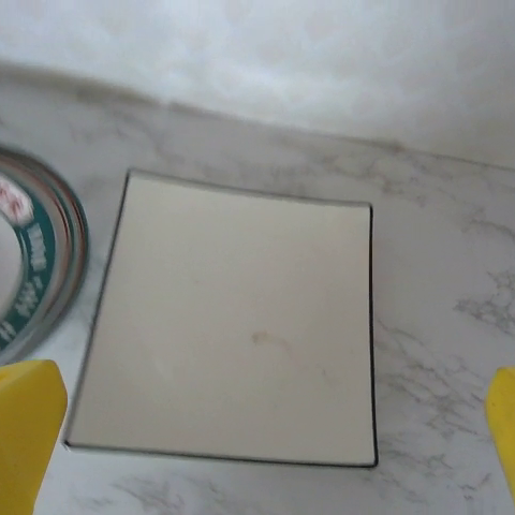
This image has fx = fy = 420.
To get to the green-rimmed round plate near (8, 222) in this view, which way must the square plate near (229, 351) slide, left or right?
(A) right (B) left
B
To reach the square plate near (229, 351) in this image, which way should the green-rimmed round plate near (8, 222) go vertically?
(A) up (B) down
B
